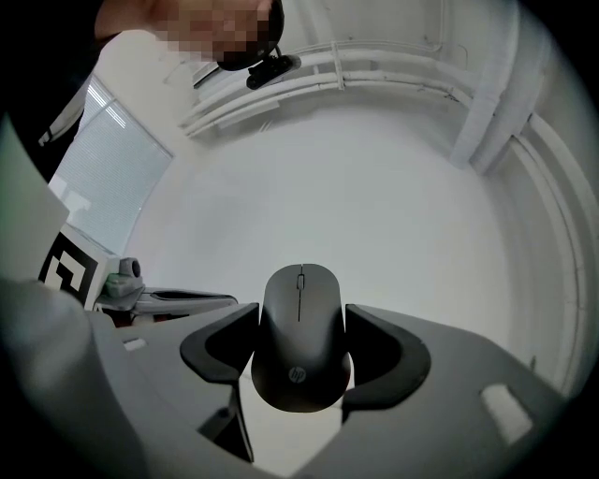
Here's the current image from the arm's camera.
Measured from the camera, point (x=241, y=159) is 114.7cm away.
The depth of point (x=278, y=168) exceeds that of point (x=228, y=273) by 19.7cm.
The depth of point (x=420, y=312) is 41.9cm.
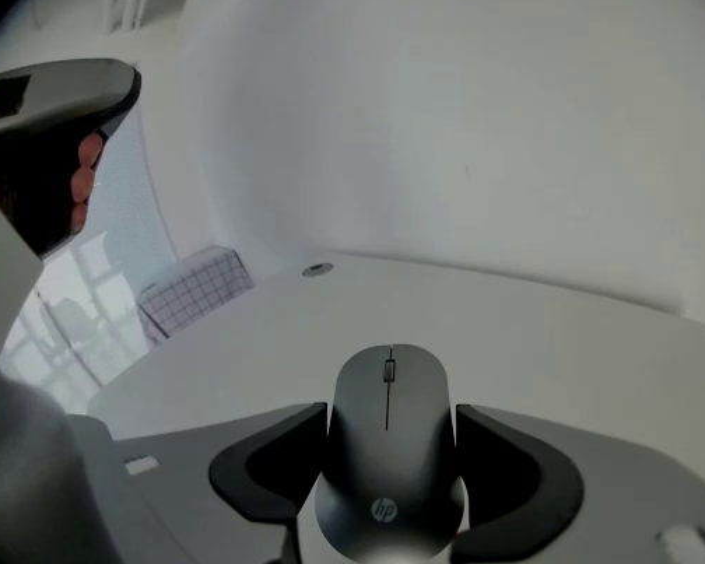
Measured from the camera, point (x=456, y=350) is 20.3cm away.
The depth of point (x=304, y=146) exceeds that of point (x=533, y=221) by 25.8cm.
The depth of point (x=579, y=241) is 21.1cm.
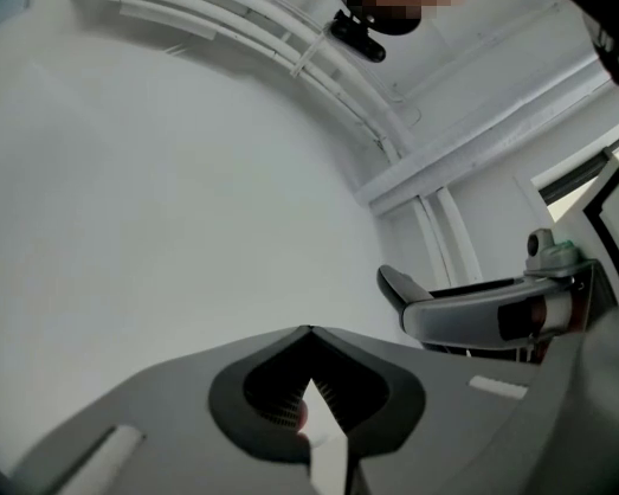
Measured from the camera, point (x=379, y=103) is 118.6cm away.
The depth of point (x=382, y=84) exceeds that of point (x=294, y=135) by 23.6cm.
The depth of point (x=400, y=301) is 13.9cm.
